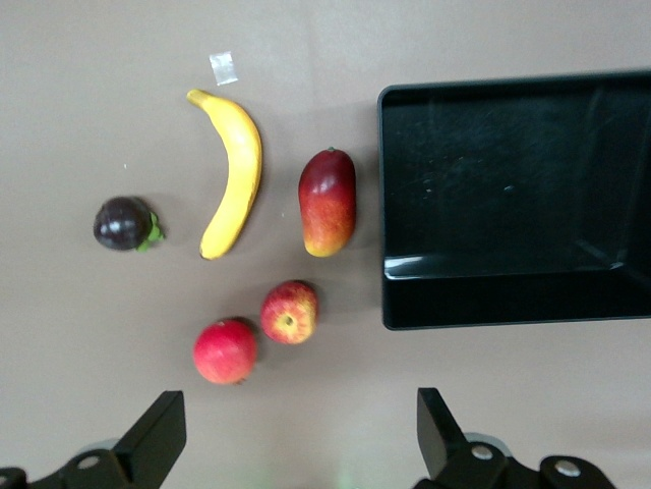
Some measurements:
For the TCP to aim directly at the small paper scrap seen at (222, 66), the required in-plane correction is 10.3 cm to the left and 23.3 cm up.
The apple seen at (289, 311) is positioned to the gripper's left.
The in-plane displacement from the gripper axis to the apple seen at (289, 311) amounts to 3.5 cm to the left and 3.5 cm down.
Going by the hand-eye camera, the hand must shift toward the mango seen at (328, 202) up.
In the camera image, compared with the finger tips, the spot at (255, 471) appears lower.
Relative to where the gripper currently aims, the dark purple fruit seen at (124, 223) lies 21.3 cm to the left and 6.6 cm up.
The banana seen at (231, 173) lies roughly 31.2 cm from the fingertips.
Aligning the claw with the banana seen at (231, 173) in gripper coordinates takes 9.5 cm to the left and 12.0 cm up.
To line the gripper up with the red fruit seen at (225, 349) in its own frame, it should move 11.5 cm to the left and 8.6 cm down.
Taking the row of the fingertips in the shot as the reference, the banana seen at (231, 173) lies above it.
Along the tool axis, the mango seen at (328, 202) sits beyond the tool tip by 25.5 cm.
